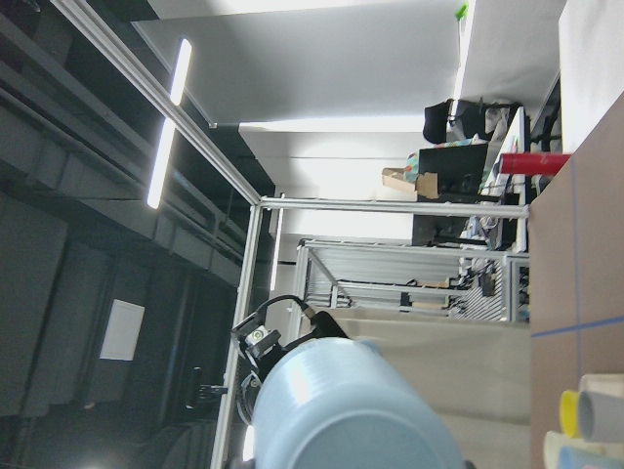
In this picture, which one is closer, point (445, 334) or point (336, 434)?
point (336, 434)

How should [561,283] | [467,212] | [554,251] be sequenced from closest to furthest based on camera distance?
[561,283], [554,251], [467,212]

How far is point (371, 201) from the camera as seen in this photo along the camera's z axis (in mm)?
1532

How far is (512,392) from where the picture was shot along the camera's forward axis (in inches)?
71.81

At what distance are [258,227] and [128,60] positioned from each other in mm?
825

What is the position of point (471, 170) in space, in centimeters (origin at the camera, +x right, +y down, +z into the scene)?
(80.0, -32.2, 226.7)

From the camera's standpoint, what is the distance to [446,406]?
1.86 m

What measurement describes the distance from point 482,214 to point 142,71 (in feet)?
3.55

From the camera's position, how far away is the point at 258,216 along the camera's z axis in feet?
5.21

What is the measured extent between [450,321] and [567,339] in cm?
91.6

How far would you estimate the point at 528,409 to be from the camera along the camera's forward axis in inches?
70.62

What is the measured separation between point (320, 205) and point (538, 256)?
704mm

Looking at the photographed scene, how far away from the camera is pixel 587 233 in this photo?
0.95 meters

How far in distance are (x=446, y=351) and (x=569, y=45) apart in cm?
122.8

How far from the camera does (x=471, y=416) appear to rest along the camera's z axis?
1835mm

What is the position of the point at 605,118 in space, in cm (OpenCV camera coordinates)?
(57.9, -22.8, 88.3)

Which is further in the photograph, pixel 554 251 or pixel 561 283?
pixel 554 251

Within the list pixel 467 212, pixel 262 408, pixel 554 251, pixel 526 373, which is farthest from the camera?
pixel 526 373

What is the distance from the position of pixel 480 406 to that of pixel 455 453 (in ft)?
6.17

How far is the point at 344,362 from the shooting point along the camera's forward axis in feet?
0.78

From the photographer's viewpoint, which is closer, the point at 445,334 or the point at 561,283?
the point at 561,283

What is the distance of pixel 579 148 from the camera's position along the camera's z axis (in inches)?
40.21

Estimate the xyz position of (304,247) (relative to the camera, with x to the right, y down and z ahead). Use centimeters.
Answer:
(-3.8, 6.5, 222.2)
